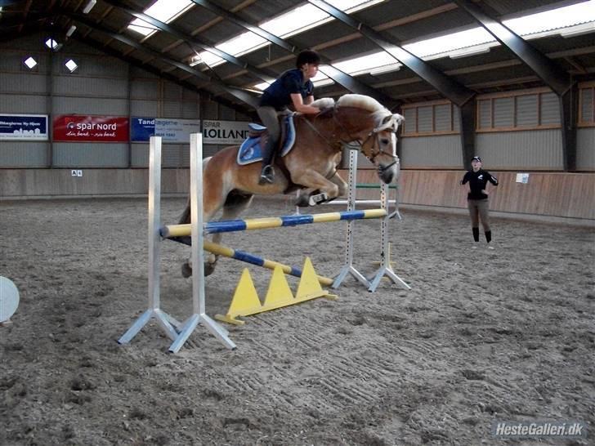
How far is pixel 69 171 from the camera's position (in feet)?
77.1

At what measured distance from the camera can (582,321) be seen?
4.76 metres

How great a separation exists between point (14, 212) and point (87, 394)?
14.1 m

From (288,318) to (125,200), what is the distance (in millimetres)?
18060

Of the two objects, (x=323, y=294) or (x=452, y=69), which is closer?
(x=323, y=294)

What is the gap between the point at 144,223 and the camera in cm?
1310

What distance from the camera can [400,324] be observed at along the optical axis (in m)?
4.73

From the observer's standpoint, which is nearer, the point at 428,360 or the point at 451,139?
the point at 428,360

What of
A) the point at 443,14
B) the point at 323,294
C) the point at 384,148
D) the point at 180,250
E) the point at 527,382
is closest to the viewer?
the point at 527,382

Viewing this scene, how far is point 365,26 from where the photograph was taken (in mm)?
15031

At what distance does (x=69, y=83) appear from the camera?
24109 millimetres

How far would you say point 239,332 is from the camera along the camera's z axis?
14.9 ft

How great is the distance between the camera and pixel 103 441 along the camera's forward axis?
264 centimetres

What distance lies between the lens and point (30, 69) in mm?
23281

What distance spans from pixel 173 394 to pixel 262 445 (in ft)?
2.74

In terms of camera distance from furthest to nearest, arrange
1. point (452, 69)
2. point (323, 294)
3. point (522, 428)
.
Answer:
1. point (452, 69)
2. point (323, 294)
3. point (522, 428)

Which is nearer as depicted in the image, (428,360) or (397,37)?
(428,360)

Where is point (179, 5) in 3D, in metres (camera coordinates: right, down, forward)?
(-3.51, -6.48, 16.95)

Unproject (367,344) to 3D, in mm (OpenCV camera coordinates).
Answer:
(515, 894, 4199)

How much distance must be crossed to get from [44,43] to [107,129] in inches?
163

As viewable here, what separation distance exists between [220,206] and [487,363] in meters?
3.04

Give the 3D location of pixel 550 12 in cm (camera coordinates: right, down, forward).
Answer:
(535, -445, 1205)

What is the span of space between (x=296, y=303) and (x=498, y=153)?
1374cm
